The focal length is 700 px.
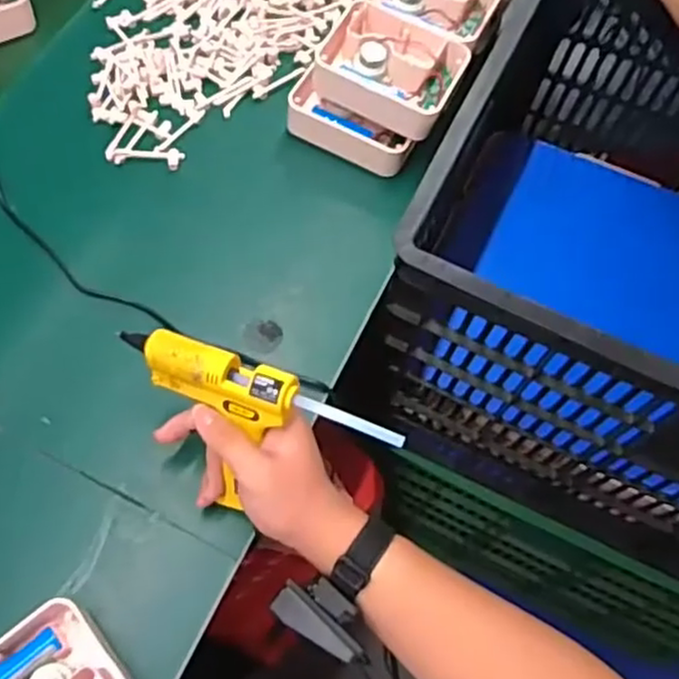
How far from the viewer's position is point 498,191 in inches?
37.13

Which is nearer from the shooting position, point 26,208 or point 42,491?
point 42,491

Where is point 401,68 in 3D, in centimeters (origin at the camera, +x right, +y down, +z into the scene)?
(5.6, -25.6, 68.0)

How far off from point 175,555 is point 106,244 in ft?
0.969

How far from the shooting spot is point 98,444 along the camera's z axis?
570mm

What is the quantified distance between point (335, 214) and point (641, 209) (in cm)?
50.2

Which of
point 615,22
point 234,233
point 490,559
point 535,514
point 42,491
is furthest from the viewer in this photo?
point 490,559

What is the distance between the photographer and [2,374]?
1.904ft

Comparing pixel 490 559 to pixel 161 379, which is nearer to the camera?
pixel 161 379

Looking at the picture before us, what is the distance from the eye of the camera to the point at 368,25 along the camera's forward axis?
0.701 m

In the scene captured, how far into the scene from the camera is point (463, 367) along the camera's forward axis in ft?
2.341

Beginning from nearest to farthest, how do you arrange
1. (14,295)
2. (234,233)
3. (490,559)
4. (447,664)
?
(447,664)
(14,295)
(234,233)
(490,559)

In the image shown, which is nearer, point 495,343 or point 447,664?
point 447,664

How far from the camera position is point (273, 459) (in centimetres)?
48.5

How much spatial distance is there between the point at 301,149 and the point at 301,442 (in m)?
0.347

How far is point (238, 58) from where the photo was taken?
0.750 meters

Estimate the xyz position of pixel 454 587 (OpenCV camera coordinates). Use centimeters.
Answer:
(7.9, 17.3, 49.6)

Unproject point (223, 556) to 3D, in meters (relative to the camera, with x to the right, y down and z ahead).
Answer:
(-0.092, 0.169, 0.536)

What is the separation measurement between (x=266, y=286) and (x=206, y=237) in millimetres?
78

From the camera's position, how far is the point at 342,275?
26.37 inches

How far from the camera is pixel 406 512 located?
1.182 m

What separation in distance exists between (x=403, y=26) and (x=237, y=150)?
0.200 meters

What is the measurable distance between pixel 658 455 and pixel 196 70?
598 mm
